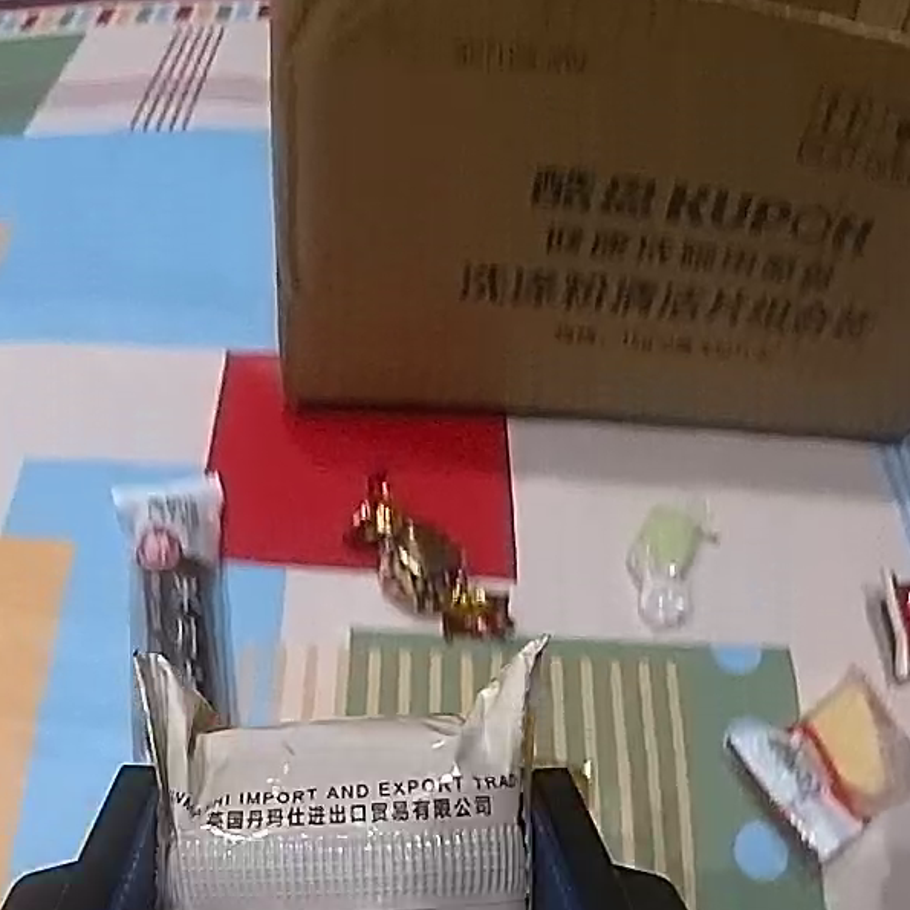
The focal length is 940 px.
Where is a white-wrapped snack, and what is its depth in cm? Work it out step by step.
Pixel: (323, 849)
Opposite edges: (163, 833), (527, 836)
Span in pixels = sqrt((527 - 163)^2 + (836 - 833)^2) = 364 px
Physical span: about 4.1 cm
Depth = focal length * physical span / span in pixels = 940 * 4.1 / 364 = 10.6 cm
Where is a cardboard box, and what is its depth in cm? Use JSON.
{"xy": [612, 146], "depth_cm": 21.9}
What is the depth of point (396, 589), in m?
0.266
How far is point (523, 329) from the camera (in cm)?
27.4
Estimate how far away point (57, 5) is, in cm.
51.0
